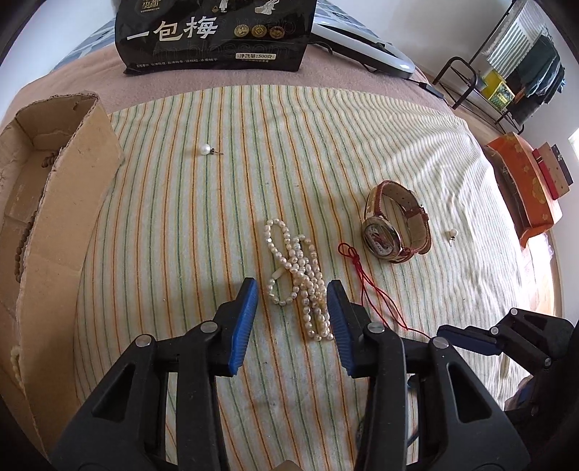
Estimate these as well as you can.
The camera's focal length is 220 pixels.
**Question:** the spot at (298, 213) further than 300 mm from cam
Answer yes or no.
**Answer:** no

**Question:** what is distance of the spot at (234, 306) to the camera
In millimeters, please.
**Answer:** 99 mm

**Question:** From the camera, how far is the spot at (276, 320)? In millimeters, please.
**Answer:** 122 mm

